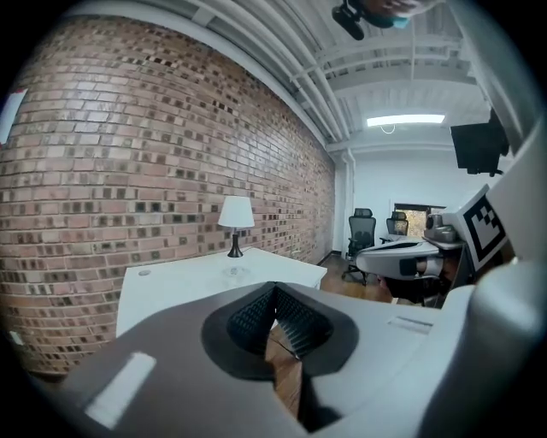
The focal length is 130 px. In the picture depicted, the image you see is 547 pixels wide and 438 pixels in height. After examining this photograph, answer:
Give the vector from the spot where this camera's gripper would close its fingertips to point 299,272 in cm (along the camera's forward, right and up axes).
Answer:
(47.0, 11.9, -20.1)

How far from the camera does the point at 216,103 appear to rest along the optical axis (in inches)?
25.74

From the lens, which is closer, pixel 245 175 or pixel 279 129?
pixel 245 175

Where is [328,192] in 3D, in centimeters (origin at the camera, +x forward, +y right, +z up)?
(255.6, 117.1, 56.6)

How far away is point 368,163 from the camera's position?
2.485 meters

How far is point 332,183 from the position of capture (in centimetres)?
277.2

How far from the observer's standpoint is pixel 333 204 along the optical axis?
9.640 feet

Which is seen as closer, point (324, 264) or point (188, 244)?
point (188, 244)

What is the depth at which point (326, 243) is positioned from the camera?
2623 mm

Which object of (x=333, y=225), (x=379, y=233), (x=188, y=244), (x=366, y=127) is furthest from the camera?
(x=333, y=225)

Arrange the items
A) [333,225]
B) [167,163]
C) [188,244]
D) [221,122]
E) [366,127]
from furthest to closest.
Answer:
[333,225] → [366,127] → [221,122] → [188,244] → [167,163]

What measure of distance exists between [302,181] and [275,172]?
1.863 ft

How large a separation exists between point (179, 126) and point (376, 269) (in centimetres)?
93.4

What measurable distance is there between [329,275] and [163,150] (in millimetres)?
2451

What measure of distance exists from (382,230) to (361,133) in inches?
83.62

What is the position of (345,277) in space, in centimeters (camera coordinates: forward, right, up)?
(183.2, 118.5, -95.6)

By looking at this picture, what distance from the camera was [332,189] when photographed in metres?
2.869

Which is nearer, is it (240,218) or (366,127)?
(240,218)

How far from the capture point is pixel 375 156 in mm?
2373

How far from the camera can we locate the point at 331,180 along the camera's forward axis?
2.728 metres

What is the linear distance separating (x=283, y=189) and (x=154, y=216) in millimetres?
1079

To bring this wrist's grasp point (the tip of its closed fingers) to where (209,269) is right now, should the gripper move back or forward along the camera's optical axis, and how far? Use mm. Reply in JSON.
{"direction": "forward", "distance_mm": 431}

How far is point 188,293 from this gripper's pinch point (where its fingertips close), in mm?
421

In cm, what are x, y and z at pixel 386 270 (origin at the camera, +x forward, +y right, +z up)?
(11.0, 12.7, -5.8)

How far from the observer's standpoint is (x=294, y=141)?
142.2 cm

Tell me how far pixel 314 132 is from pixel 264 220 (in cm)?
189.7

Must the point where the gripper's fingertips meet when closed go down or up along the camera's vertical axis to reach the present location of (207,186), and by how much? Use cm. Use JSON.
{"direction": "up", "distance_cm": 24.1}
